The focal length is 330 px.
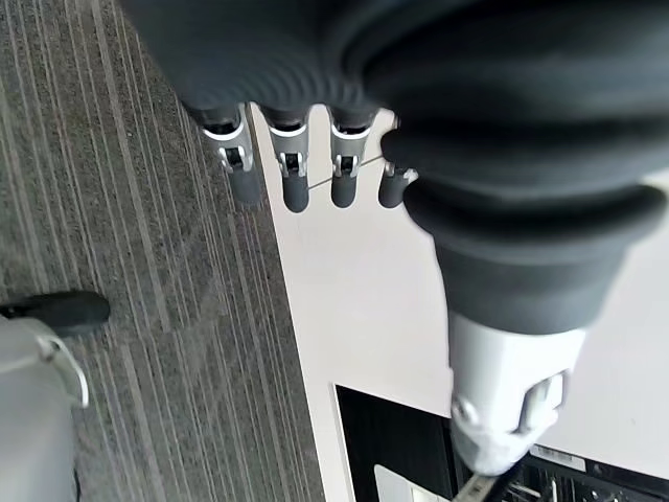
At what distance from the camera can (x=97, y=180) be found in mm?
529

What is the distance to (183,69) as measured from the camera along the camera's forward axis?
0.196 feet

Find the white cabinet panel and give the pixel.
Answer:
(365, 303)

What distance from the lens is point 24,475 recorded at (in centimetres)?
13.8

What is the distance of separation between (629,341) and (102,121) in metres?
0.779

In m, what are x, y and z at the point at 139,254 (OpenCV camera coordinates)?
(-0.351, -0.023, 0.560)

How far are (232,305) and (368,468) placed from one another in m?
0.421

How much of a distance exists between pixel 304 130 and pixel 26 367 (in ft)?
0.796

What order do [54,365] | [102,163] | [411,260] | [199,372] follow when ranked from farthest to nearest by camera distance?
[199,372]
[102,163]
[411,260]
[54,365]

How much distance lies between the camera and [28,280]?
0.467 metres

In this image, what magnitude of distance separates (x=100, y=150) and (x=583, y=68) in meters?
0.677

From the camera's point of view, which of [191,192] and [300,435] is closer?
[191,192]

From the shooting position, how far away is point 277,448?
0.701m

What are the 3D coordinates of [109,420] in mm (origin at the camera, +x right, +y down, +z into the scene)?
(-374, 246, 517)

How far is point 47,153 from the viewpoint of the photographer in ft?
1.605

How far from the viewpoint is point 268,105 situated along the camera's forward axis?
71 mm

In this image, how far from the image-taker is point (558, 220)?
1.86 inches

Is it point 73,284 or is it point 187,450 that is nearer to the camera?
point 73,284
